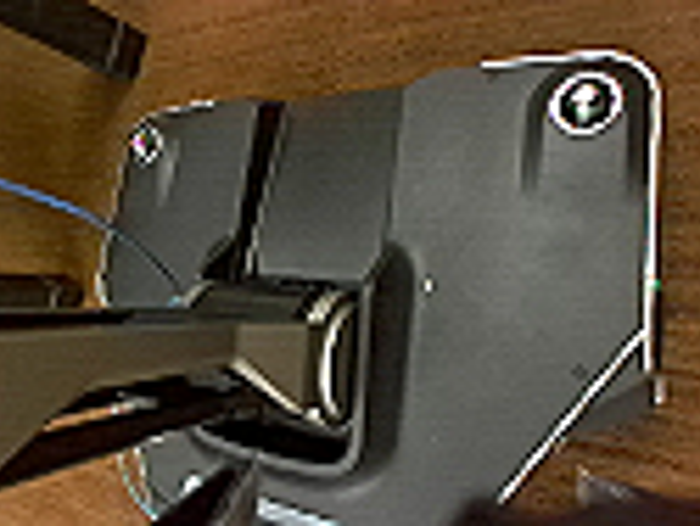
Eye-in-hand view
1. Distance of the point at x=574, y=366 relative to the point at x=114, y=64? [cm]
101 cm
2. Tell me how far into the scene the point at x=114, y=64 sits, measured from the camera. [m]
1.01 m
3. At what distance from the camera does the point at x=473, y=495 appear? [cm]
42 cm
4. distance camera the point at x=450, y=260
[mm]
473 mm
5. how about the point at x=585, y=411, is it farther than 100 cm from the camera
no
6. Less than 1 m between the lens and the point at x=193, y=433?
yes
